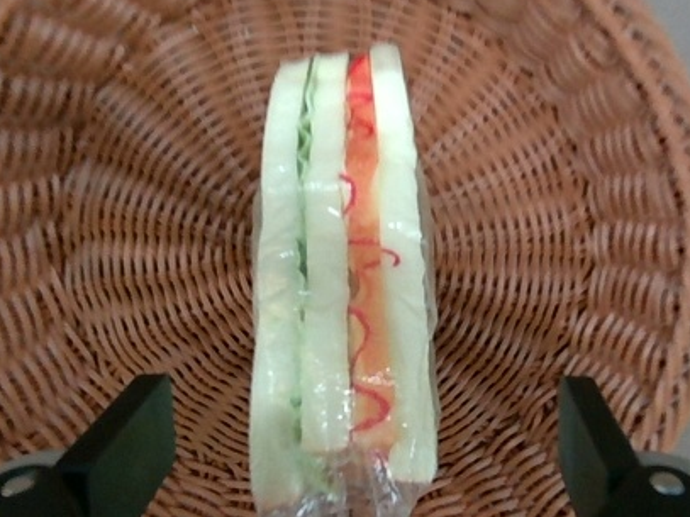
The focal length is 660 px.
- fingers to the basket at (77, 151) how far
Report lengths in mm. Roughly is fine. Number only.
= 176
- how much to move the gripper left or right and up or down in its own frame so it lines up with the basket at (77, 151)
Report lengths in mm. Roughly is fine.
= left: 127 and up: 45
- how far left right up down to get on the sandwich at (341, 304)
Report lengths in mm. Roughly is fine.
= left: 9 and up: 16
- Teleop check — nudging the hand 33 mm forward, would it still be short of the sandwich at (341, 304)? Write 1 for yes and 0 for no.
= 0
